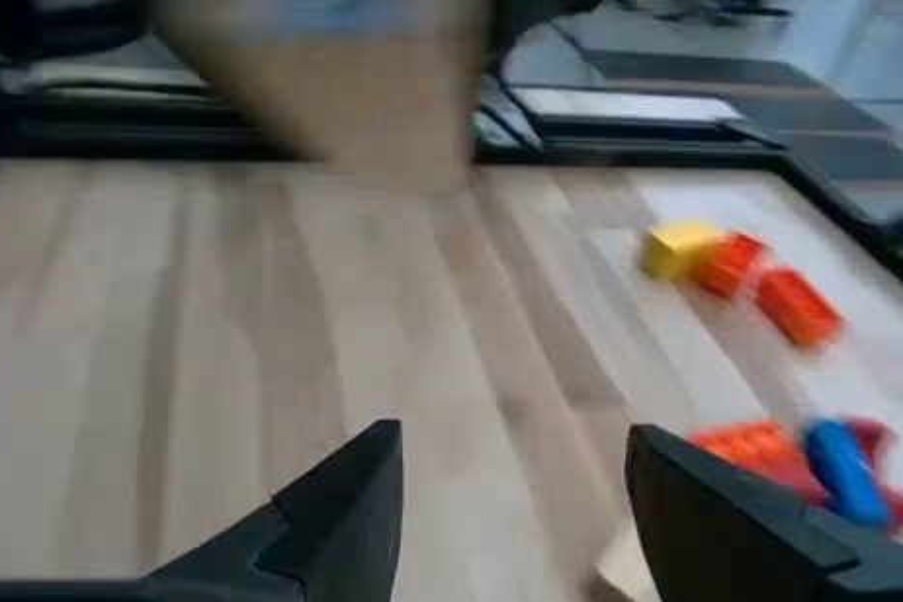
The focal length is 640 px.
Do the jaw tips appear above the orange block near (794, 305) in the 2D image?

no

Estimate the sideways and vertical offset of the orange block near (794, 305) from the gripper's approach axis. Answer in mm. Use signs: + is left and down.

(-231, 86)

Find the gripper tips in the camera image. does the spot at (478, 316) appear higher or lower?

higher

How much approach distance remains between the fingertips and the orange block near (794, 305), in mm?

344

